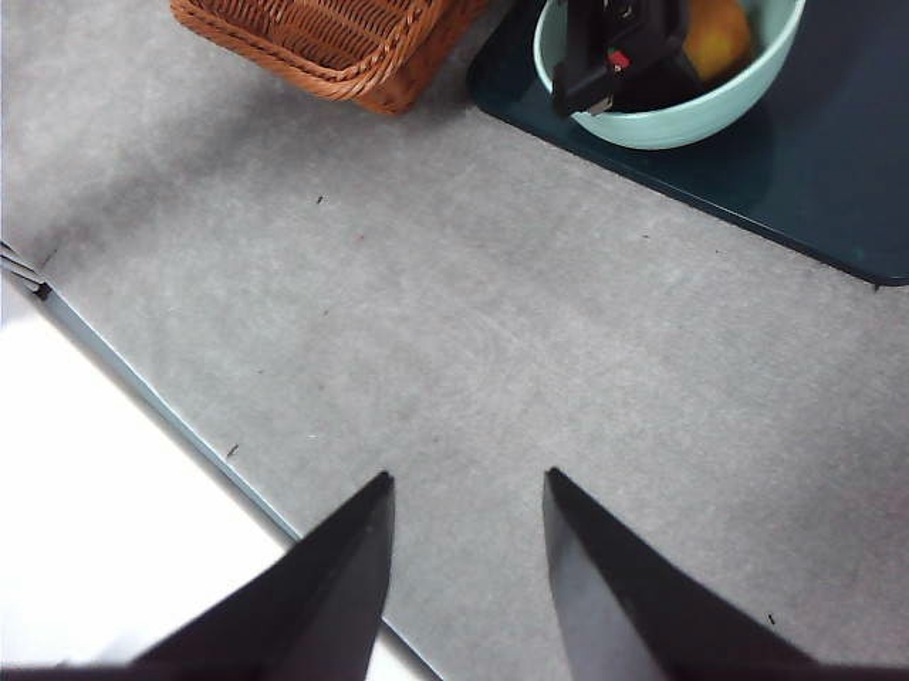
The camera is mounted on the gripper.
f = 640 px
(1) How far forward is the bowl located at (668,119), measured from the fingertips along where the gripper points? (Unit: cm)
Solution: 18.2
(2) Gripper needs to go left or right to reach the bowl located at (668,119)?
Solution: right
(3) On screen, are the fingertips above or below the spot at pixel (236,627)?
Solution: above
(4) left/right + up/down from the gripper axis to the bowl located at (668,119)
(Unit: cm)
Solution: right by 8.5; up by 6.0
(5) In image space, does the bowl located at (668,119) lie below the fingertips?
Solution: no
